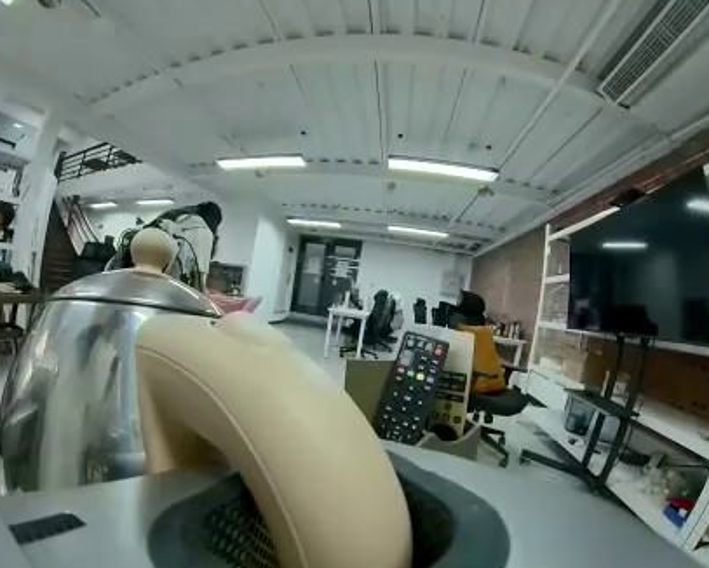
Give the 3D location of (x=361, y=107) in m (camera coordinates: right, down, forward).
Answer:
(0.095, -1.848, 2.510)

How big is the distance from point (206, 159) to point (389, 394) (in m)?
4.91

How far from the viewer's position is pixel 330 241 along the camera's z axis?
5.25 m

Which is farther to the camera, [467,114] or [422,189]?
[422,189]

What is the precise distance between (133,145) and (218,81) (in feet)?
6.85

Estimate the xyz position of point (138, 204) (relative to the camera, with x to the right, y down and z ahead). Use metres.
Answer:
(-4.708, -1.872, 4.670)

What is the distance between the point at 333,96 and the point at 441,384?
2.92 meters

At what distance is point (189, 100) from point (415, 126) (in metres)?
2.55

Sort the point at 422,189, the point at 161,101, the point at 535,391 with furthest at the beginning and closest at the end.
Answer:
the point at 422,189 → the point at 535,391 → the point at 161,101

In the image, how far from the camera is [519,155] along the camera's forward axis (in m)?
2.77

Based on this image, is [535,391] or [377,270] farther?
[377,270]

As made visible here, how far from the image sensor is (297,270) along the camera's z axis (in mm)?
5328

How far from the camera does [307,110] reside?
2636 mm

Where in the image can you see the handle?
[277,446]

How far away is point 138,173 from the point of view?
4170 millimetres

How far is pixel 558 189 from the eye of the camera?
3181mm

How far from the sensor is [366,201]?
5115 mm

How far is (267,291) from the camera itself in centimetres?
506.9
